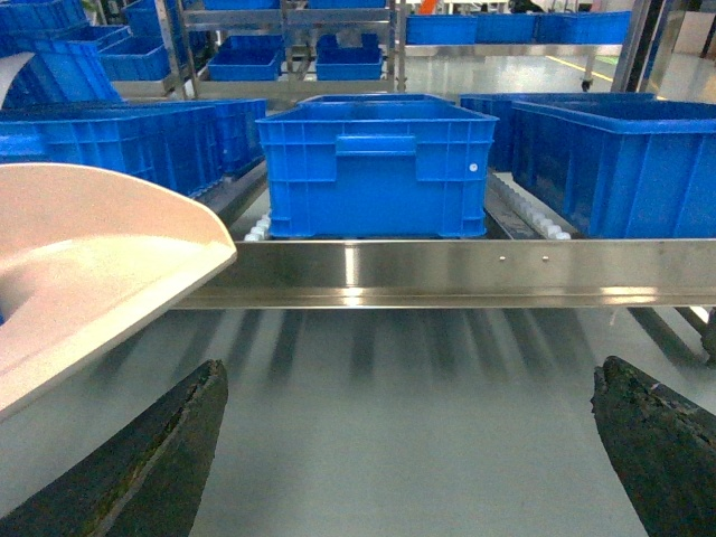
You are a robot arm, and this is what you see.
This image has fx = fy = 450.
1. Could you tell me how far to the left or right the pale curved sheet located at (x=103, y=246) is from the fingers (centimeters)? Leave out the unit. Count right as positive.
-20.0
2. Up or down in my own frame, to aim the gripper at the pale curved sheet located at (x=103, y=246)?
down
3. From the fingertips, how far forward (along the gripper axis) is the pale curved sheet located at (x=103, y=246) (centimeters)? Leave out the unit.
20.6
